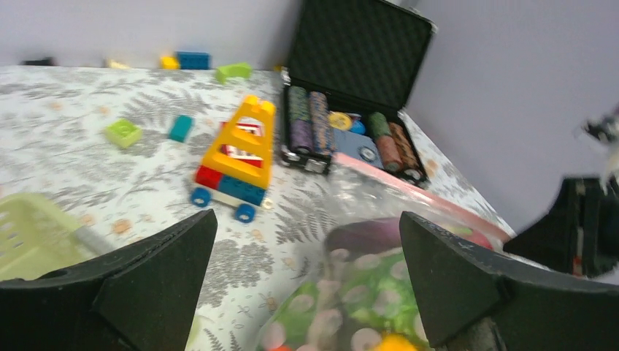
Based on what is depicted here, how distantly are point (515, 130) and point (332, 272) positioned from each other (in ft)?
1.900

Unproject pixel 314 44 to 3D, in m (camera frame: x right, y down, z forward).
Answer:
(0.007, -0.273, 0.639)

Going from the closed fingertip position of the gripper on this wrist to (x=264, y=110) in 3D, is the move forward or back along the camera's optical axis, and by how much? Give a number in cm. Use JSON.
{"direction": "forward", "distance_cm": 19.2}

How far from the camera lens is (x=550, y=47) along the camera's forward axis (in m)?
0.601

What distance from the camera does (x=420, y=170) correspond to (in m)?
0.626

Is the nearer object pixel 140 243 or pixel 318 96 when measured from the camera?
pixel 140 243

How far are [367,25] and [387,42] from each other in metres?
0.059

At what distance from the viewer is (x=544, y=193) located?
2.151ft

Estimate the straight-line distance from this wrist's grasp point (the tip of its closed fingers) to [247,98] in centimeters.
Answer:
23.1

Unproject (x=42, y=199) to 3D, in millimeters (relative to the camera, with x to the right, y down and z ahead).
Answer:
(-242, 19, 280)

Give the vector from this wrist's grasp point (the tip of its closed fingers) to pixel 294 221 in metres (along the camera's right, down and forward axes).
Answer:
(-0.023, 0.045, 0.327)

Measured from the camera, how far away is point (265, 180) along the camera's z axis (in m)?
0.419

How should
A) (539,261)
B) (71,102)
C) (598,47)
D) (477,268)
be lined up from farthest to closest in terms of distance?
(598,47)
(71,102)
(539,261)
(477,268)

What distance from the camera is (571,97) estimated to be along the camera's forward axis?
23.29 inches

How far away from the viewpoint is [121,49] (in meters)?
0.549

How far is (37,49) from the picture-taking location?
48.5 centimetres

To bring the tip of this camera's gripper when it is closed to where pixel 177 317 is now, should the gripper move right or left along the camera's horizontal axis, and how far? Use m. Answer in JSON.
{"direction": "left", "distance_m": 0.044}

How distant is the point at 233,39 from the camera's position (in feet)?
2.113

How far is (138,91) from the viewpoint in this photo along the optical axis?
52.7cm

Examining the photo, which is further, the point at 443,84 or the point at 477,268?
the point at 443,84

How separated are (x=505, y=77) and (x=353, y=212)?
464 millimetres

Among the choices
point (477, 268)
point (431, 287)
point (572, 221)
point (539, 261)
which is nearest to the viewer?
point (477, 268)

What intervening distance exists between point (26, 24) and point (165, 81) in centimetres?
19.4

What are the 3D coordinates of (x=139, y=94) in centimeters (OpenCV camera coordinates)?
(-28.9, -14.1, 52.3)

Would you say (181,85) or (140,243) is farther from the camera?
(181,85)

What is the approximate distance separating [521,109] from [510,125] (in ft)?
0.127

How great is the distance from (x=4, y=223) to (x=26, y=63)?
0.344 metres
